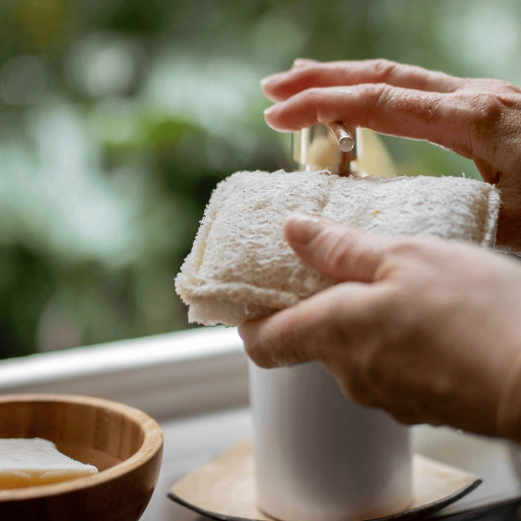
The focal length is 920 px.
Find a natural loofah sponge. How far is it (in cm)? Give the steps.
Pixel: (270, 266)
Opposite edges: (180, 271), (493, 186)
Apparent span = sqrt((493 - 180)^2 + (271 - 186)^2) = 324 px
Actual span ≈ 12.0 cm
Depth = focal length * actual span / apparent span = 920 * 12.0 / 324 = 34.1 cm
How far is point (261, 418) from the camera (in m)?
0.411
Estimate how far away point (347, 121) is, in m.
0.428
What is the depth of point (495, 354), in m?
0.296
